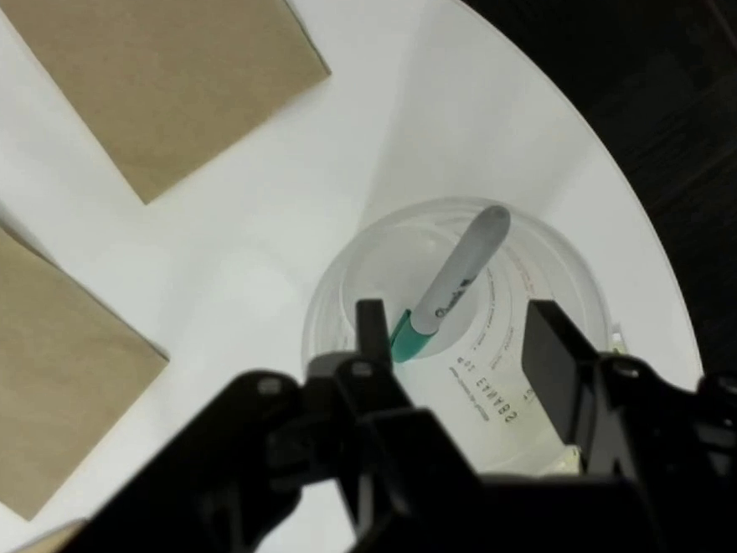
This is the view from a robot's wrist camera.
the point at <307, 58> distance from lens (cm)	26.8
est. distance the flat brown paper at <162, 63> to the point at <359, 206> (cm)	10.7
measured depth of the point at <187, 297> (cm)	28.3
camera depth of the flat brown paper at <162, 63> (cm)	26.3
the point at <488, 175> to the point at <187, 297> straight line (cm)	15.1
